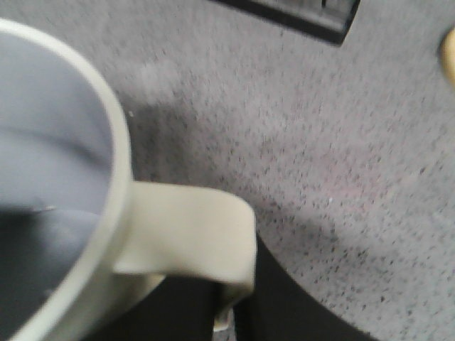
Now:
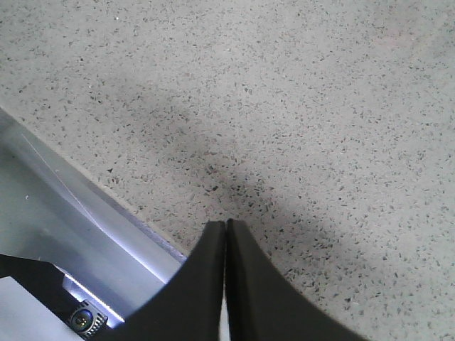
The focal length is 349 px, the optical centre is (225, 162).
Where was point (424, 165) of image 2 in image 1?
out of view
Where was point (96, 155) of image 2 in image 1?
out of view
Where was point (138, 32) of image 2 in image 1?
out of view
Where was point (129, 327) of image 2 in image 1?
on the gripper
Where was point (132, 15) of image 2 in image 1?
out of view
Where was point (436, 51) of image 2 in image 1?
out of view
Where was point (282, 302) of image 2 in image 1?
on the gripper
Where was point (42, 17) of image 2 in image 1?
out of view
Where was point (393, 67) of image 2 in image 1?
out of view
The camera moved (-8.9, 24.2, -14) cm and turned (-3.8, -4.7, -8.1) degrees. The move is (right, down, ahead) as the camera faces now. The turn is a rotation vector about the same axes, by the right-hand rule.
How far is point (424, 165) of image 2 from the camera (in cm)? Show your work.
Match in image 1: out of view, so can't triangulate
Depth by eye: about 24.6 cm
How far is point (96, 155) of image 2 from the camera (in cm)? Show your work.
Match in image 1: out of view, so can't triangulate
Depth by eye: about 22.8 cm
